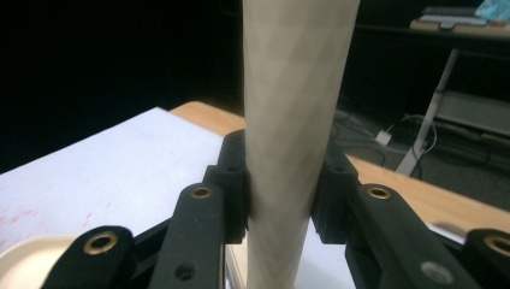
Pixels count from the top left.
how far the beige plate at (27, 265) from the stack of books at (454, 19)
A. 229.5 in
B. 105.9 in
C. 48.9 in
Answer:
C.
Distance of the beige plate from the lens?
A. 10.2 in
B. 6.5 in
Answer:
A.
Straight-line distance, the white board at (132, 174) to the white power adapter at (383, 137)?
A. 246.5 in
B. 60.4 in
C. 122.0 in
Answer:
B.
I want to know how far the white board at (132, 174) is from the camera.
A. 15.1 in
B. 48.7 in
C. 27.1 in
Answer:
A.
